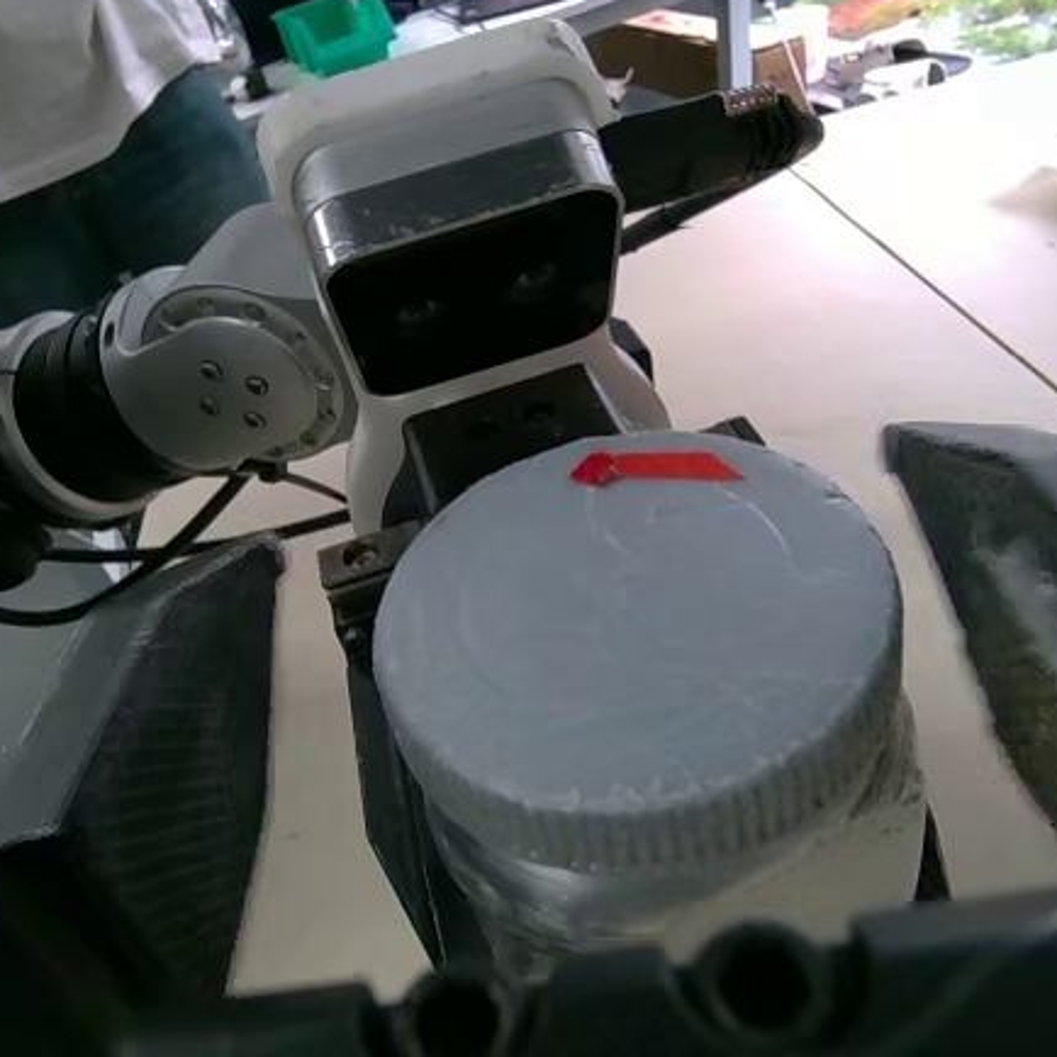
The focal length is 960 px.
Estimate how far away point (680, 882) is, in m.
0.075
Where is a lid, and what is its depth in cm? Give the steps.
Pixel: (634, 644)
Endpoints: (376, 667), (899, 635)
Apparent size = √((899 - 376)² + (667 - 635)²) = 524 px
Physical size ≈ 4.5 cm
Depth = focal length · physical size / apparent size = 960 · 4.5 / 524 = 8.2 cm
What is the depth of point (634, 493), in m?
0.096
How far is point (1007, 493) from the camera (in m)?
0.079
